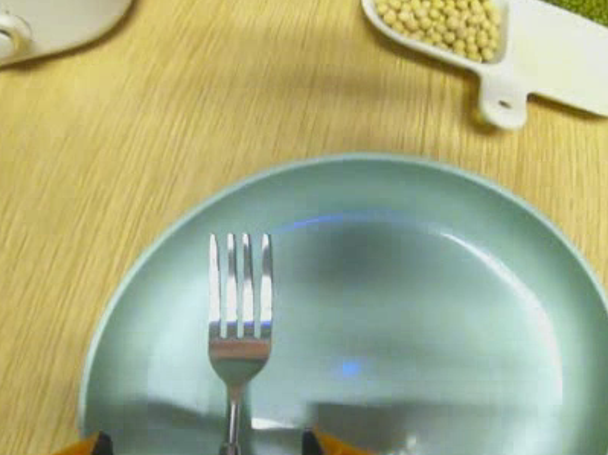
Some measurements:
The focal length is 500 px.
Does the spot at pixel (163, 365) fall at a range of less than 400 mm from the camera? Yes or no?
Yes
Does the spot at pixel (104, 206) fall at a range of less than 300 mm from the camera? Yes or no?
Yes
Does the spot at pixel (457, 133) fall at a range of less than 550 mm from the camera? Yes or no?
Yes
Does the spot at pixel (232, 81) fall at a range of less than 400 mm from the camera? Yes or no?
Yes
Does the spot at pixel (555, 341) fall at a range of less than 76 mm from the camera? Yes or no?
No
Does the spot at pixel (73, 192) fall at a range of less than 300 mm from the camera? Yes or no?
Yes
